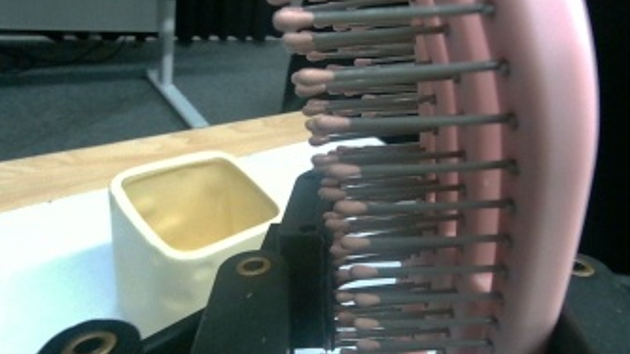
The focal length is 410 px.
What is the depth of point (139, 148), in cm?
46.6
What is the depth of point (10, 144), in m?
1.252
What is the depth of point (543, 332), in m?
0.065
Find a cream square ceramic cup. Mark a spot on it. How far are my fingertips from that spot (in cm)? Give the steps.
Where the fingertips would meet: pixel (386, 215), depth ≈ 11.4 cm
Cream square ceramic cup: pixel (193, 211), depth ≈ 29.3 cm
Ahead = object depth - fingertip depth = 29.3 - 11.4 = 17.9 cm
Right of the fingertips ≈ -12.2 cm
Down from the fingertips ≈ 0.9 cm
Total distance = √(ahead² + right² + down²) = √(17.9² + (-12.2)² + 0.9²) = 21.7 cm
